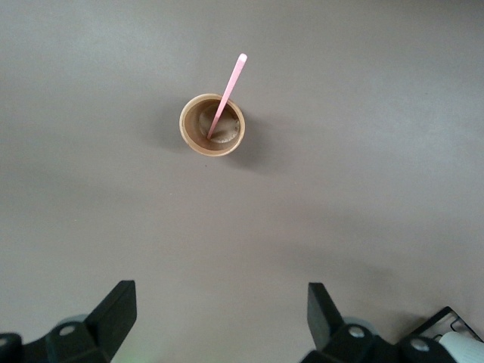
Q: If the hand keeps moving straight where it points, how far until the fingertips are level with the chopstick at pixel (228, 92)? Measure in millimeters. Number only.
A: 196
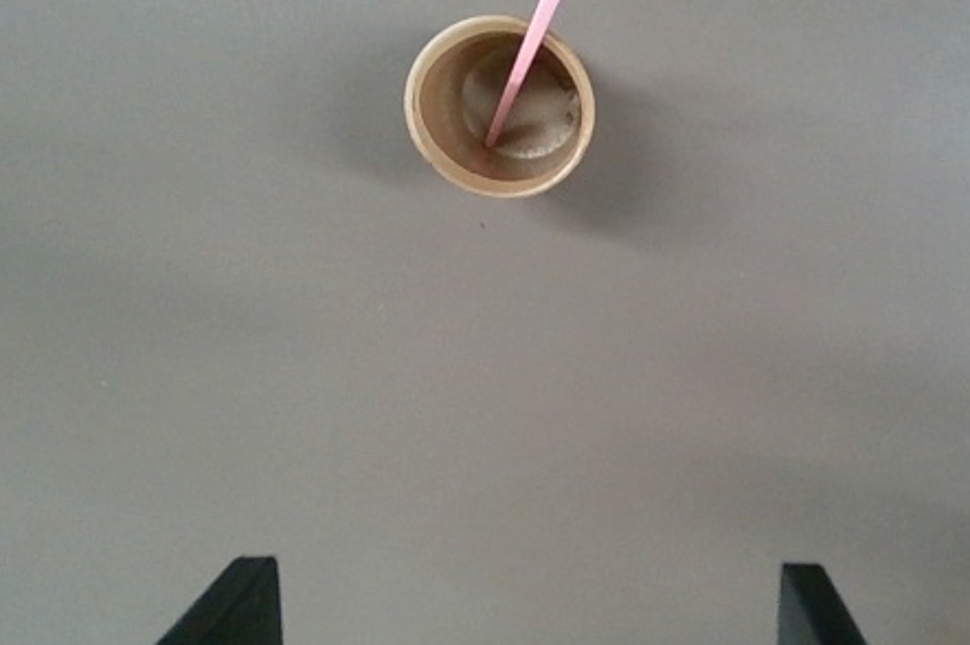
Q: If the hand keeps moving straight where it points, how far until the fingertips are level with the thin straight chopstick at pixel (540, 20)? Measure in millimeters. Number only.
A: 201
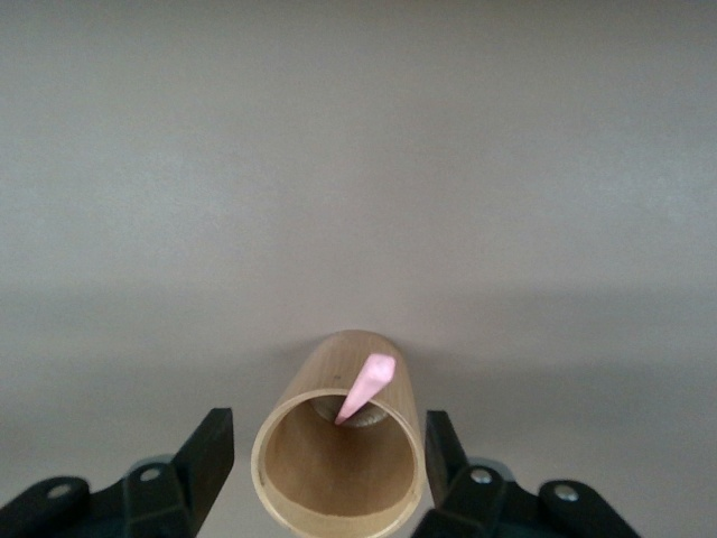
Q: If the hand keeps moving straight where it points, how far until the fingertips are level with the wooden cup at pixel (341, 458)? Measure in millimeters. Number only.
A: 107
